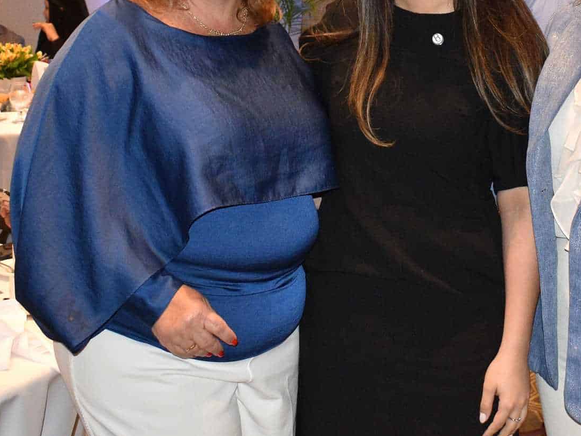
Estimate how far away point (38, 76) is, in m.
5.414
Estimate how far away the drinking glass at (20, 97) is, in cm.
520.3
